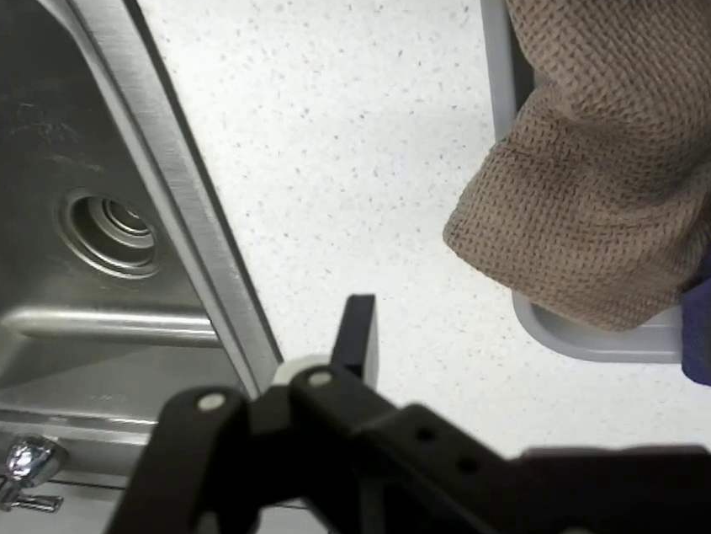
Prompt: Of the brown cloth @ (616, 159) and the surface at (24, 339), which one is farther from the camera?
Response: the surface at (24, 339)

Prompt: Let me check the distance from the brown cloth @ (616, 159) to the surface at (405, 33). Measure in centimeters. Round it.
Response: 12 cm

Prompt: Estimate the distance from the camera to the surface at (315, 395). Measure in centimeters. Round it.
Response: 11 cm

